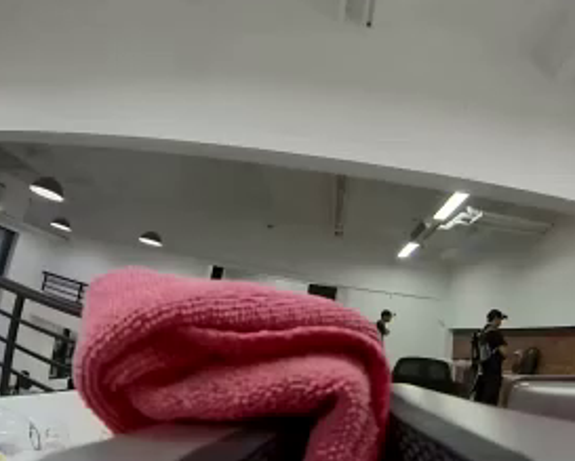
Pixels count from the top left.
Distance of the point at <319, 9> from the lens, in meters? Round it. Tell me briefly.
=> The point at <319, 9> sits 2.2 m from the camera.
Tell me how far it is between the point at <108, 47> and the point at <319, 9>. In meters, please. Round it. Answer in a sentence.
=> The straight-line distance between the point at <108, 47> and the point at <319, 9> is 1.8 m.
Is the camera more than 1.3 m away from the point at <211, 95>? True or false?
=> True.
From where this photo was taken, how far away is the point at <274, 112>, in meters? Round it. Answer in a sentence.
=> In camera coordinates, the point at <274, 112> has a depth of 2.0 m.
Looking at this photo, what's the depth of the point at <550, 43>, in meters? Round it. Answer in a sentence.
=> The camera is separated from the point at <550, 43> by 1.7 m.
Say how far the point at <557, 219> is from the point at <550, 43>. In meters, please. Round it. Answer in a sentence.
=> In the real scene, the point at <557, 219> and the point at <550, 43> are separated by 2.5 m, point to point.
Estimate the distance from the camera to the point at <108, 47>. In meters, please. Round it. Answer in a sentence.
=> As far as I can tell, the point at <108, 47> is 2.4 m from the camera.
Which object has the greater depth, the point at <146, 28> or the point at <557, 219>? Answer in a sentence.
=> Of the point at <146, 28> and the point at <557, 219>, the one sitting further away is the point at <557, 219>.
